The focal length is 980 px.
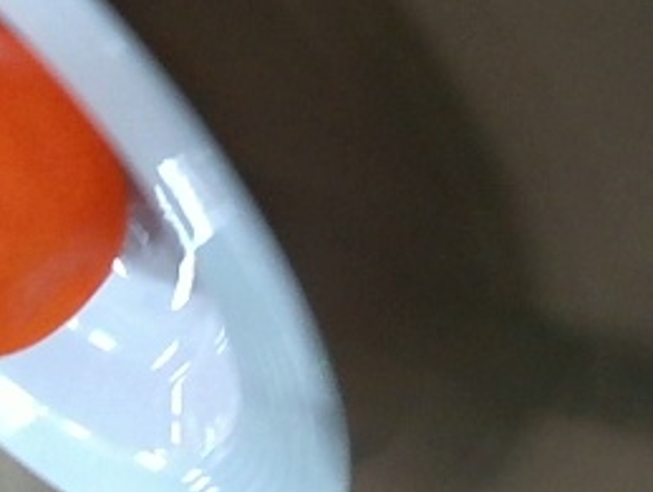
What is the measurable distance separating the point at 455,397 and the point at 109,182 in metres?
0.083

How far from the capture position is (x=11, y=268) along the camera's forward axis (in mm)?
191

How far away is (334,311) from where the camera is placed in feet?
0.683

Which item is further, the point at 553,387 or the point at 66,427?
the point at 66,427

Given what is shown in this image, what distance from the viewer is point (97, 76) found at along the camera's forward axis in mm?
151

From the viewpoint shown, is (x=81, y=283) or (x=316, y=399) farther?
(x=81, y=283)

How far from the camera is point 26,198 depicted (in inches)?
7.31

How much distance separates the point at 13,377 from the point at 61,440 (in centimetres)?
2.4

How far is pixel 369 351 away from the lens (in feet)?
0.690

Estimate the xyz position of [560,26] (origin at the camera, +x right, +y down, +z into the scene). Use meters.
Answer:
(0.031, -0.029, 0.130)

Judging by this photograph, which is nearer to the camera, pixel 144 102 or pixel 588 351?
pixel 144 102

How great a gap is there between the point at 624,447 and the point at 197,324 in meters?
0.093

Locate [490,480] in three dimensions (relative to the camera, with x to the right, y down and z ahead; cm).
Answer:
(3.5, 5.0, 21.5)

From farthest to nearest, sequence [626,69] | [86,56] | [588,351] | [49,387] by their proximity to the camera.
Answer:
1. [49,387]
2. [588,351]
3. [86,56]
4. [626,69]

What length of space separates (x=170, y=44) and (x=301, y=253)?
5.0 cm

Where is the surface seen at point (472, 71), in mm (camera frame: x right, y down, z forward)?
(21, -26, 144)

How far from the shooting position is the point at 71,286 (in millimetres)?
205

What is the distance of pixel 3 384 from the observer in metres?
0.297

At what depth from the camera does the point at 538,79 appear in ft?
0.453

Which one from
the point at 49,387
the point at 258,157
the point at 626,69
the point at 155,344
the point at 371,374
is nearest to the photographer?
the point at 626,69

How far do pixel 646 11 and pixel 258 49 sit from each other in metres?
0.071

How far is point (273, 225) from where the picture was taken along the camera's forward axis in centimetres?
20.2
